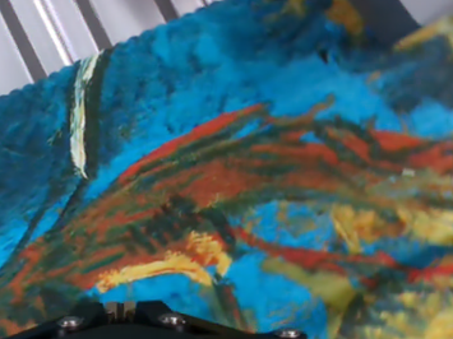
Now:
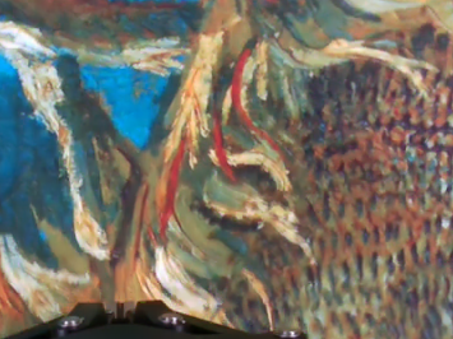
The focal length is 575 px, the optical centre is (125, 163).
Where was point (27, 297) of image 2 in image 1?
out of view
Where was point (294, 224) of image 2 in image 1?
out of view
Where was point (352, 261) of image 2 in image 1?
out of view
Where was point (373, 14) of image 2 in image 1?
out of view
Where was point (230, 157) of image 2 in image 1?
out of view
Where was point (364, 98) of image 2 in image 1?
out of view
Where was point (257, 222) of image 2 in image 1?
out of view
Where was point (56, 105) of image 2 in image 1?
out of view
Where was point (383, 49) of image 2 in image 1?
out of view
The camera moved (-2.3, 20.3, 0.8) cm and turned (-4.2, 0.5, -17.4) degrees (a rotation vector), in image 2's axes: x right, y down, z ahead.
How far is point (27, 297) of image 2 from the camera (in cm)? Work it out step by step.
Match in image 1: out of view, so can't triangulate
Depth ≈ 31.2 cm
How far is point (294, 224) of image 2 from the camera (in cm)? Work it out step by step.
Match in image 1: out of view, so can't triangulate
Depth ≈ 30.6 cm
